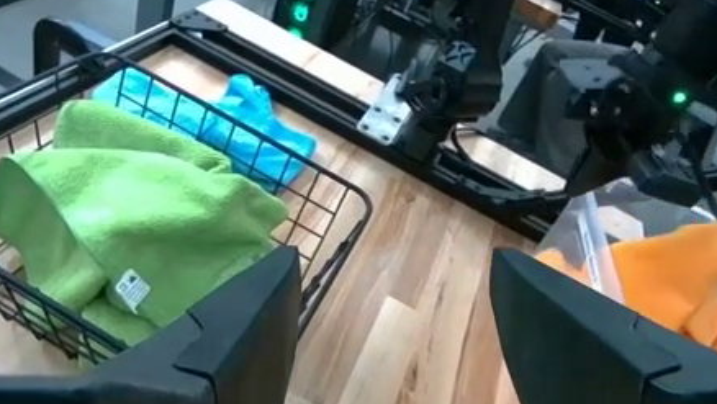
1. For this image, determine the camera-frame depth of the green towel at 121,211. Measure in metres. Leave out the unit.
0.361
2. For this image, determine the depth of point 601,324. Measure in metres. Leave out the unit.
0.073
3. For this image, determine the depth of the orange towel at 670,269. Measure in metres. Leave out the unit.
0.474
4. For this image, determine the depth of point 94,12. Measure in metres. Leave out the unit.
2.257
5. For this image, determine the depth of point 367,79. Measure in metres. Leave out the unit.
0.833
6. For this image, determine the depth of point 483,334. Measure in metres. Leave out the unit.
0.558
